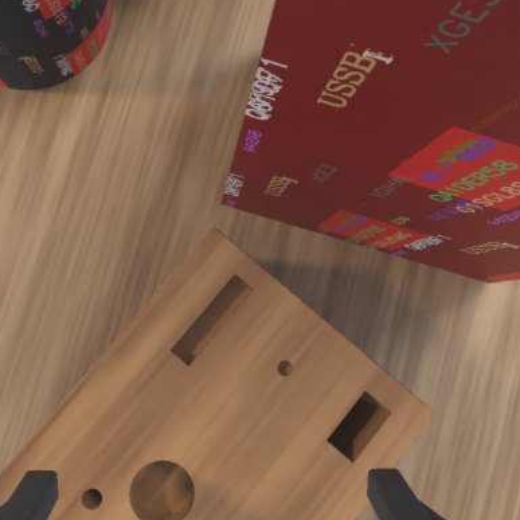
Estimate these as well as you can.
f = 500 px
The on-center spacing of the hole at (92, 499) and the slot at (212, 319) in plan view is 7cm.
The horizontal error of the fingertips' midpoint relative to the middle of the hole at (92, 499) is 4cm.
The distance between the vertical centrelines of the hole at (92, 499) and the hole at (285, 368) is 7cm.
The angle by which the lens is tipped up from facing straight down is 11 degrees.
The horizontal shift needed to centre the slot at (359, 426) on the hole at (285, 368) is 3cm.
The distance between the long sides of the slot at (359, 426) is 1cm.
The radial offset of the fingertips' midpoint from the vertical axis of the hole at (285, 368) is 4cm.
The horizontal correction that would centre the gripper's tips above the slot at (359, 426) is 5cm.
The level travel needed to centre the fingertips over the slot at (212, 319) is 4cm.
